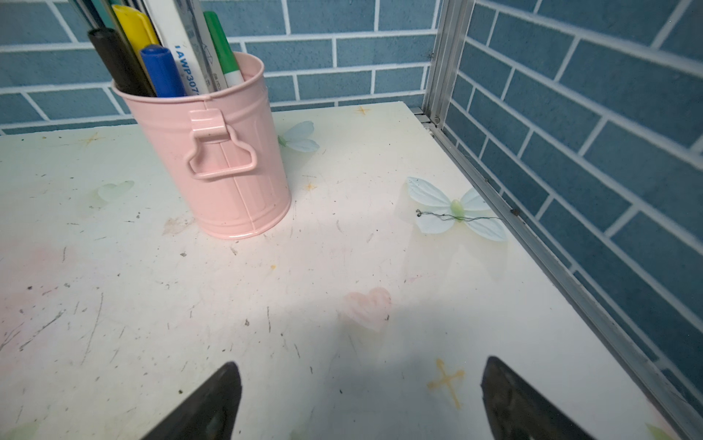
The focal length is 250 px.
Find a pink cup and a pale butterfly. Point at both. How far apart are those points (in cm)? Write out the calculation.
Pink cup: at (224, 160), depth ≈ 17.4 cm
Pale butterfly: at (456, 213), depth ≈ 26.2 cm
Offset in the image plane ≈ 20.0 cm
Depth offset = 26.2 − 17.4 = 8.8 cm
Straight-line distance = √(offset in the image plane² + depth offset²) = √(20.0² + 8.8²) = 21.9 cm
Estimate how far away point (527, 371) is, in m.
0.166
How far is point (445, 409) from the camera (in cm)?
15.1
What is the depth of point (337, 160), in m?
0.318
